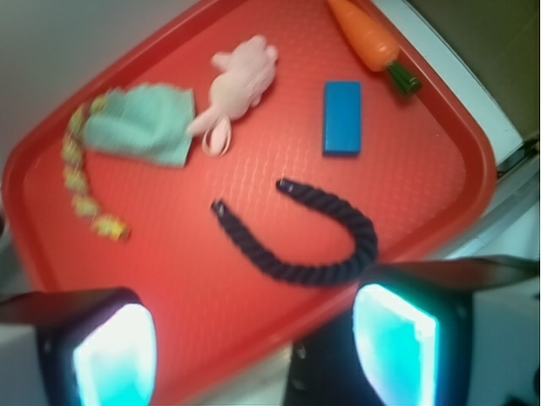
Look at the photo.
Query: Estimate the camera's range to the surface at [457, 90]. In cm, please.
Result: approximately 23.4 cm
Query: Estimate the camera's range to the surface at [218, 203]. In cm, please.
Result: approximately 23.2 cm
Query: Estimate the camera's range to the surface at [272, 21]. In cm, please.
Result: approximately 25.9 cm
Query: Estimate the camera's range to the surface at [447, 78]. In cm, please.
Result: approximately 23.6 cm
